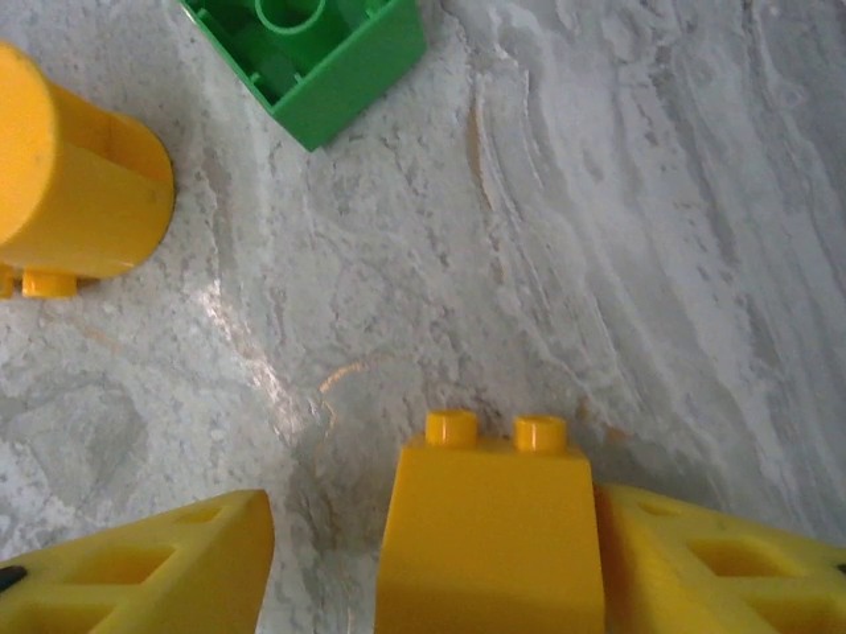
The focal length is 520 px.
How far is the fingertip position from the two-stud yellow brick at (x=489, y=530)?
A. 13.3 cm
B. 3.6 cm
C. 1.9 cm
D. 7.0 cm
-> C
